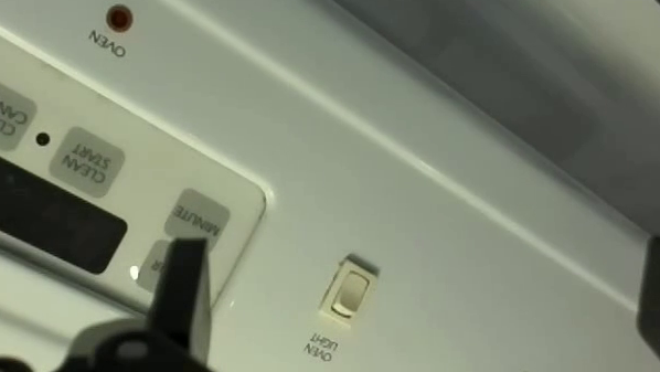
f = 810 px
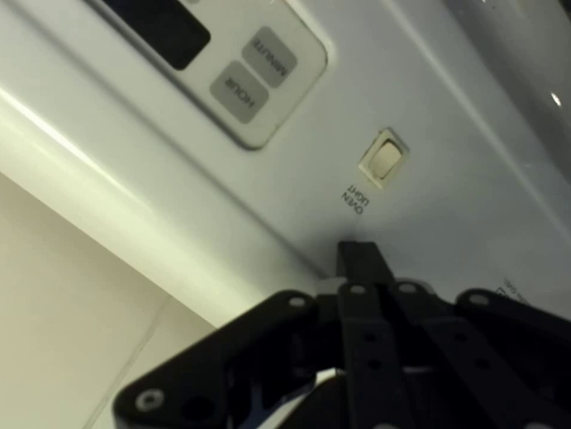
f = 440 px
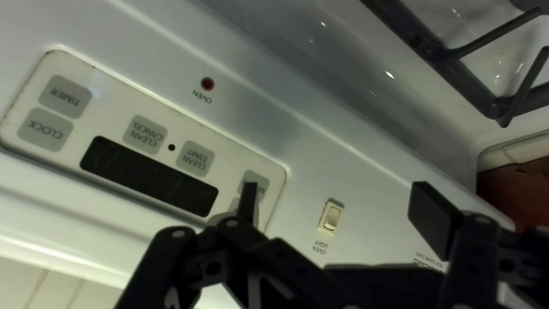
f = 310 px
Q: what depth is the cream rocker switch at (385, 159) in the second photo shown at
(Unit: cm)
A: 18.1
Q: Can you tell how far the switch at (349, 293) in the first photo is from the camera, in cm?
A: 28.4
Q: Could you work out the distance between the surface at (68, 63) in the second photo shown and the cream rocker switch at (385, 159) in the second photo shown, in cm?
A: 12.0
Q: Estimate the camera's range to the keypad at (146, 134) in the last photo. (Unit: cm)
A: 16.9
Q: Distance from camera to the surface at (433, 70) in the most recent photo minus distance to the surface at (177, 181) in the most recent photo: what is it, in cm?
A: 14.6
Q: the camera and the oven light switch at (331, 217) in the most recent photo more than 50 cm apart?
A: No
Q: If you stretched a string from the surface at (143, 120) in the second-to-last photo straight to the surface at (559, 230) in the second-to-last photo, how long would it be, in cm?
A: 21.6
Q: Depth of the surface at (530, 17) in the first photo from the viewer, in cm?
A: 39.8
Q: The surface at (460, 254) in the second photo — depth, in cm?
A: 20.0
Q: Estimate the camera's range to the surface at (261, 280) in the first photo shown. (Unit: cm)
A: 26.8
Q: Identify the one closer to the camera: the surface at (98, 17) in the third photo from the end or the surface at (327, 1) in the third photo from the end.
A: surface at (98, 17) in the third photo from the end
